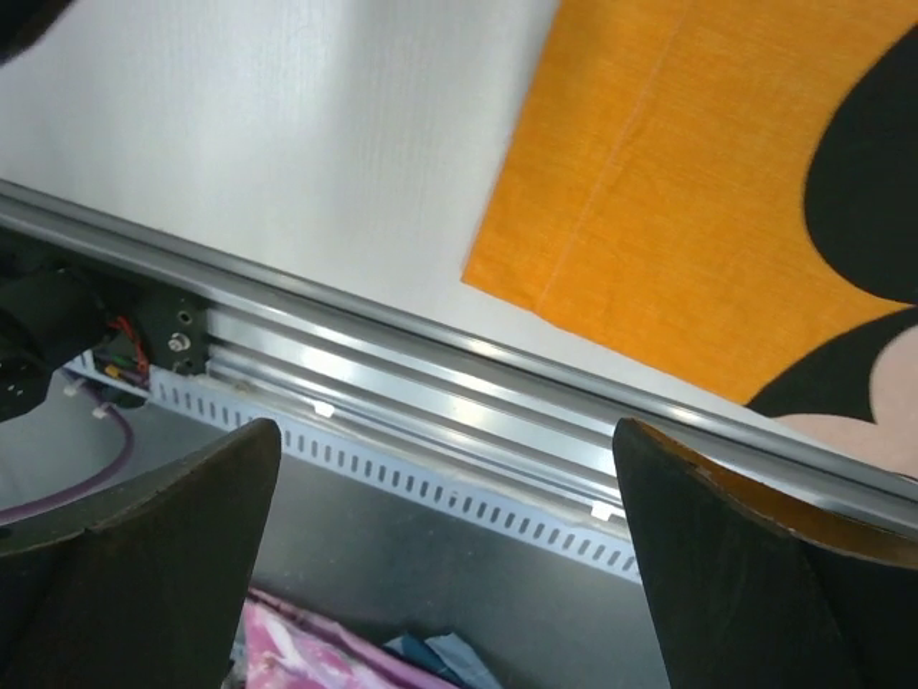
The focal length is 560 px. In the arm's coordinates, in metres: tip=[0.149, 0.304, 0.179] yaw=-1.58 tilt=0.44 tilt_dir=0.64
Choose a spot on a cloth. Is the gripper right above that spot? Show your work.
Cloth: at (703, 208)
Spot straight below the gripper: (537, 234)
Offset right in the image: about 0.076 m
Offset up in the image: about 0.021 m
Image right, in the arm's axes = (cos(yaw), sin(yaw)) = (cos(-1.58), sin(-1.58)) = (-0.009, -1.000)
Image up, in the arm's axes = (-sin(yaw), cos(yaw)) = (1.000, -0.009)
Move = offset right * image right + offset up * image up = 0.076 * (-0.009, -1.000) + 0.021 * (1.000, -0.009) = (0.020, -0.076) m
Target = tip + move = (0.149, 0.304) + (0.020, -0.076) = (0.169, 0.228) m
Length of the move = sqrt(0.020^2 + (-0.076)^2) = 0.079 m
Lined up (within 0.02 m)? 0.079 >= 0.02, so no
